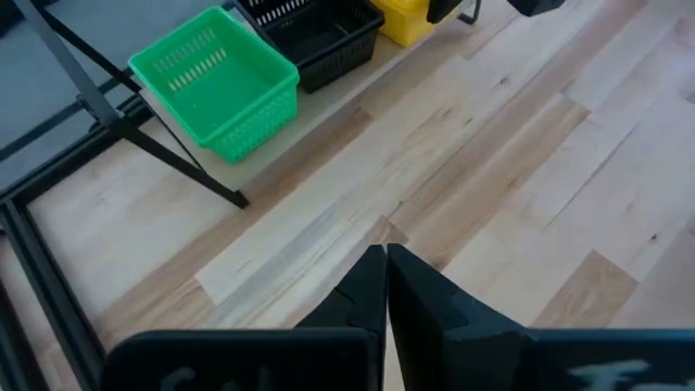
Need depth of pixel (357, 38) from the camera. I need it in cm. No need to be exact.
36 centimetres
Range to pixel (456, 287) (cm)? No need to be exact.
8 centimetres
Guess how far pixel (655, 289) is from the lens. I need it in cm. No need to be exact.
32 centimetres
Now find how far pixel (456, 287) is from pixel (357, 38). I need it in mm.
334 millimetres
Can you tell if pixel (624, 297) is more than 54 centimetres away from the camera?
no
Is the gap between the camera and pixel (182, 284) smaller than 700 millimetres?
yes
